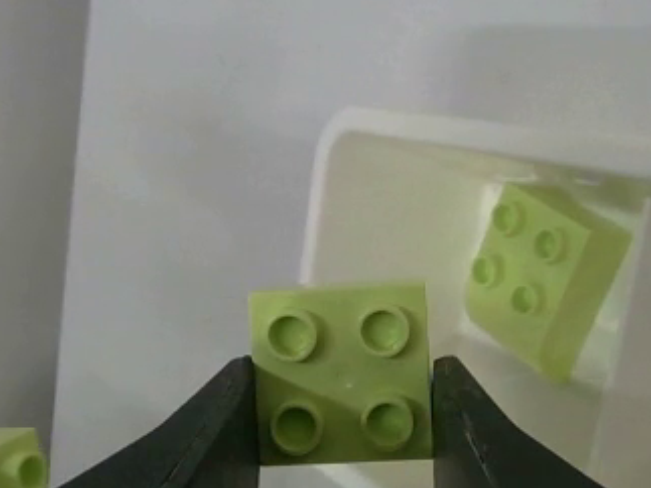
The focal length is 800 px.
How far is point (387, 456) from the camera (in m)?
0.14
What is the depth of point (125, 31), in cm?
47.0
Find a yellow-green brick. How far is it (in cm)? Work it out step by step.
Pixel: (549, 257)
Opposite edges: (506, 347), (574, 200)
Apparent size = sqrt((574 - 506)^2 + (347 - 200)^2) = 162 px
True size: about 4.4 cm
Distance from the camera = focal length * true size / apparent size = 800 * 4.4 / 162 = 21.7 cm
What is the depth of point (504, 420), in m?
0.11
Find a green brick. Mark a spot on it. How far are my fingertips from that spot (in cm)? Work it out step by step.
Where the fingertips would meet: pixel (348, 375), depth: about 14.9 cm
Green brick: pixel (339, 351), depth: about 14.2 cm
Ahead = object depth - fingertip depth = 14.2 - 14.9 = -0.7 cm
Right of the fingertips: about -0.1 cm
Down from the fingertips: about -0.5 cm
Distance = sqrt(ahead^2 + right^2 + down^2) = sqrt((-0.7)^2 + (-0.1)^2 + (-0.5)^2) = 0.9 cm
